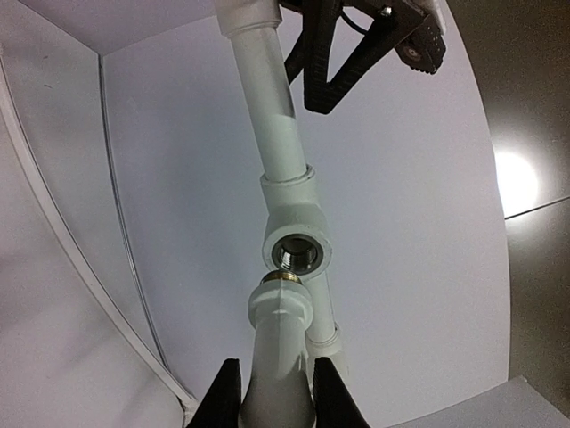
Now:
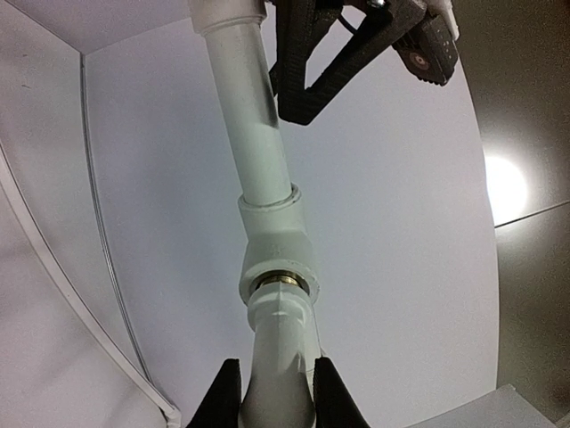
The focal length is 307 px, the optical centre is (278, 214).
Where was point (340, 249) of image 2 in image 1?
[354, 240]
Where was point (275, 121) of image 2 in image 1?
[293, 113]
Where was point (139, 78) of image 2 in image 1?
[156, 78]
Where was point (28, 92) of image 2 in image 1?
[50, 92]
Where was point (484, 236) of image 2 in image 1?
[495, 228]
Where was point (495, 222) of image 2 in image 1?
[505, 214]
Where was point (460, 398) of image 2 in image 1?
[471, 389]
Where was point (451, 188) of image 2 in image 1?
[462, 180]
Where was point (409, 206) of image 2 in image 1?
[420, 198]
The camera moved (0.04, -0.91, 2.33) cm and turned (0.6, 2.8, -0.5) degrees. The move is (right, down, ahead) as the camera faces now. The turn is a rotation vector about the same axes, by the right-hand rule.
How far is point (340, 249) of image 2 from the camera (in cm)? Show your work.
Match in image 1: (354, 240)
Lens distortion: small
Without the rotation = (354, 240) rotated by (-0.6, -2.8, 0.5) degrees = (338, 244)
Shift in y = 244 - 249 = -5 px, too small to triangulate
Estimated depth: about 63.6 cm
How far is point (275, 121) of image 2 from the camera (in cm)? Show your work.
Match in image 1: (293, 113)
Lens distortion: small
Without the rotation = (293, 113) rotated by (-0.6, -2.8, 0.5) degrees = (279, 117)
Shift in x = 279 - 275 = 4 px, too small to triangulate
Estimated depth: about 14.9 cm
